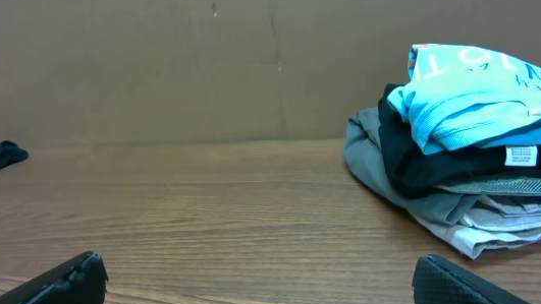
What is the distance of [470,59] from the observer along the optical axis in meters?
0.412

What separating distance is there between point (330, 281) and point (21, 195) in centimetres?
54.9

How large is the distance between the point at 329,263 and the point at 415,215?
11.4 centimetres

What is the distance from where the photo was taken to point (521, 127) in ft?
0.998

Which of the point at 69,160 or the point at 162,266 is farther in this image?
the point at 69,160

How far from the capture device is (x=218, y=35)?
593 mm

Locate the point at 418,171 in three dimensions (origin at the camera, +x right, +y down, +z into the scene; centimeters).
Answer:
(14.9, 2.0, 33.8)

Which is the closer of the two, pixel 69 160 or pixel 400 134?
pixel 400 134

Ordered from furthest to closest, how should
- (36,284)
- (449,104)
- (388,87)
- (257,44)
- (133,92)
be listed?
(133,92)
(257,44)
(388,87)
(449,104)
(36,284)

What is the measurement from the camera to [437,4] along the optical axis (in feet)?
1.718

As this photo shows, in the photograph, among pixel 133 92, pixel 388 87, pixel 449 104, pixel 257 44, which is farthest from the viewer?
pixel 133 92

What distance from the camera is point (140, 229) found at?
435 mm

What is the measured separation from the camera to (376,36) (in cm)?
55.6

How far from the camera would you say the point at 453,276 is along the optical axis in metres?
0.079

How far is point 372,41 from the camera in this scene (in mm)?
561

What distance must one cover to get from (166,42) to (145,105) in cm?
14.4

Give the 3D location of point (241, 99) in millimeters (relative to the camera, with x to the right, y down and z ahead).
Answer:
(-56, -103, 642)

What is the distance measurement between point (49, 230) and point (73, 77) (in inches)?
14.30

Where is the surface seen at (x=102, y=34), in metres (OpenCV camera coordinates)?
(-0.325, -0.229, 0.623)

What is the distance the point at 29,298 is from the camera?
0.064 m

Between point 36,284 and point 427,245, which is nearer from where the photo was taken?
point 36,284

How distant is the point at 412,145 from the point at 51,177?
626 millimetres

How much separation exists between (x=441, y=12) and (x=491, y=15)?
0.074m
